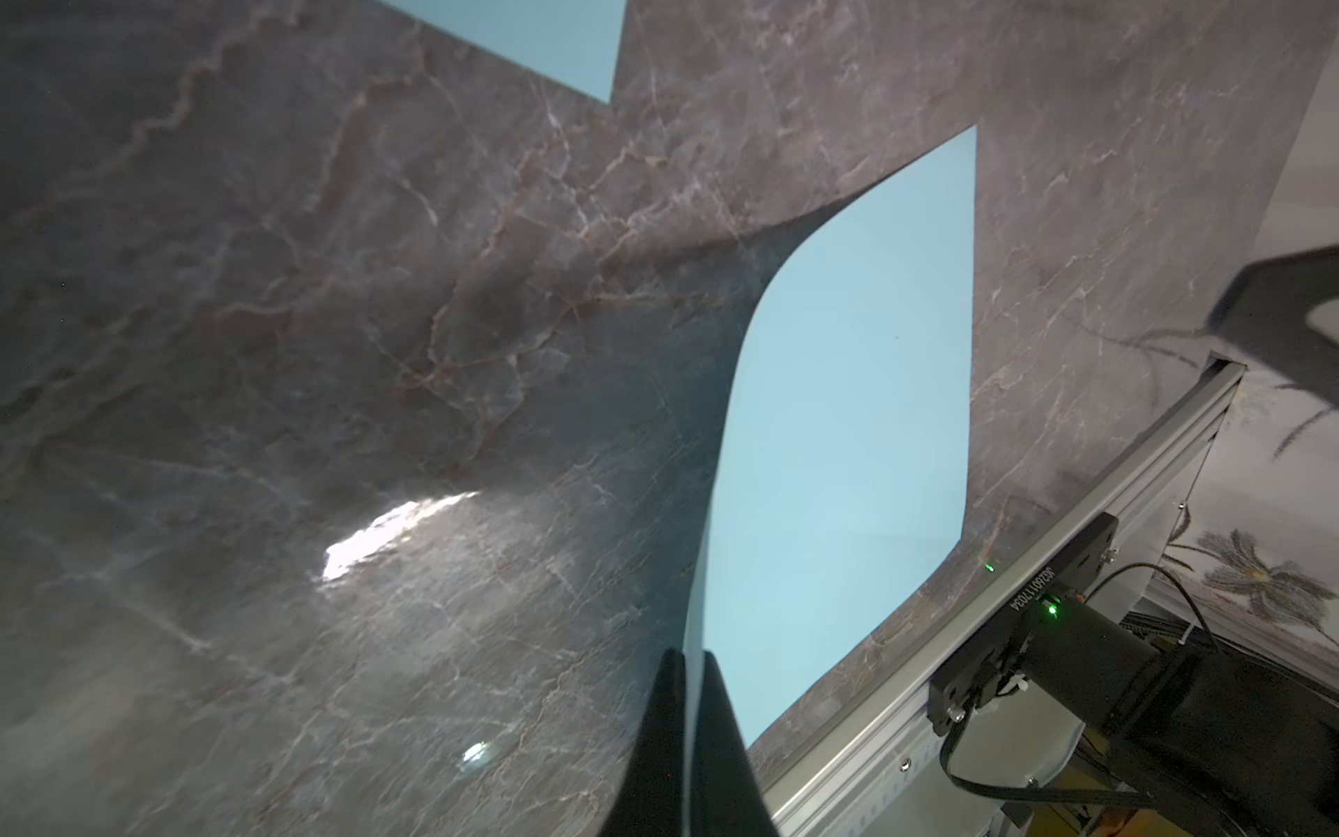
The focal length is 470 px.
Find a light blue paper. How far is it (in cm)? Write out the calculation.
Pixel: (839, 495)
Edge pixels: (800, 696), (903, 169)
Size in pixels = √((903 - 800)² + (696 - 169)²) = 537 px
Real size ≈ 21.1 cm
Distance = focal length · real size / size in pixels = 470 · 21.1 / 537 = 18.5 cm
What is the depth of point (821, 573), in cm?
19.1
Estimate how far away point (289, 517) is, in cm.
8.9
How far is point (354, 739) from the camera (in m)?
0.113
